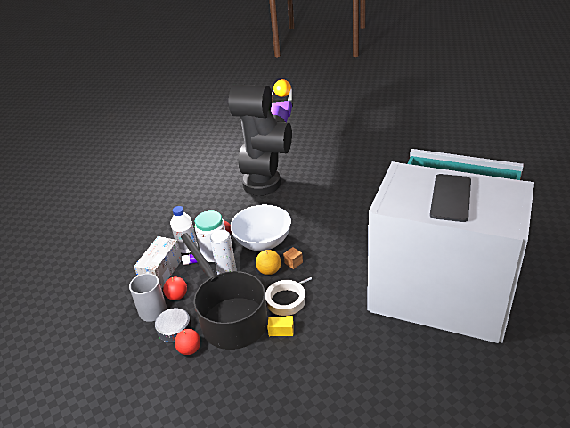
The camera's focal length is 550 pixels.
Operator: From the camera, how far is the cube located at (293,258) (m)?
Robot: 1.49 m
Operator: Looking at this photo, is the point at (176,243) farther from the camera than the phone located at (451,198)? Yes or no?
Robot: yes
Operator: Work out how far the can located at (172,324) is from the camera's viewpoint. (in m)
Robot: 1.34 m
